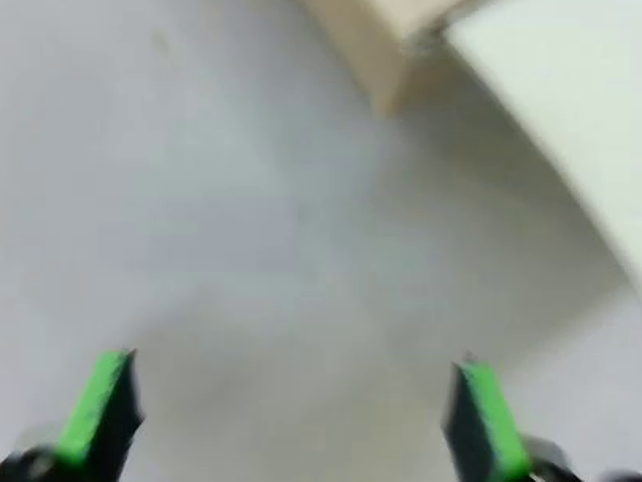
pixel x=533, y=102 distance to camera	9.9 cm
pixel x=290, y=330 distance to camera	22.2 cm
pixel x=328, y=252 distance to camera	22.0 cm
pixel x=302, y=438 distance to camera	22.4 cm
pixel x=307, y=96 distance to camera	21.8 cm
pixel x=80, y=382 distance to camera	22.7 cm
